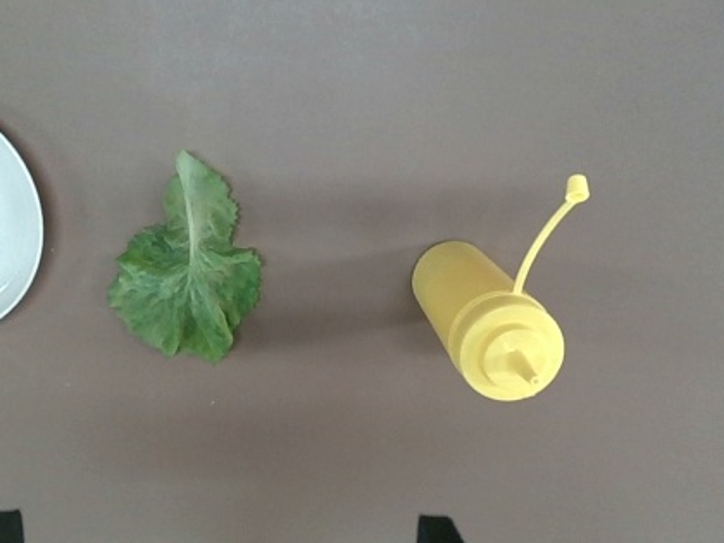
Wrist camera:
Between the leaf at column 185, row 287 and the yellow squeeze bottle at column 499, row 337, which would min() with key set to pixel x return, the leaf at column 185, row 287 or the yellow squeeze bottle at column 499, row 337?
[a] the yellow squeeze bottle [b] the leaf
[b]
After a vertical flip of this frame, where would the leaf at column 185, row 287 appear: right or left?
[a] right [b] left
[b]
Moving the yellow squeeze bottle at column 499, row 337 which way, right or left, would make it less off-centre in the picture?
[a] right [b] left
[b]
